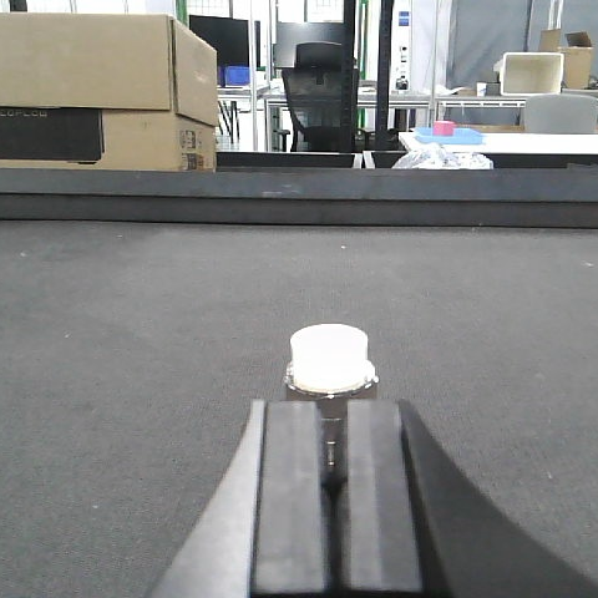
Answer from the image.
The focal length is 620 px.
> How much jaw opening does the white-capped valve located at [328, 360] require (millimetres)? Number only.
42
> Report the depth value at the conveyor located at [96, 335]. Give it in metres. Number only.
0.563
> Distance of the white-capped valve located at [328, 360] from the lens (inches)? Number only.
12.3
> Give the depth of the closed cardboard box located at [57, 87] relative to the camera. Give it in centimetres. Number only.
90.3
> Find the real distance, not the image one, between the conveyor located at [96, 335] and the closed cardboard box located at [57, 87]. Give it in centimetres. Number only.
50.8
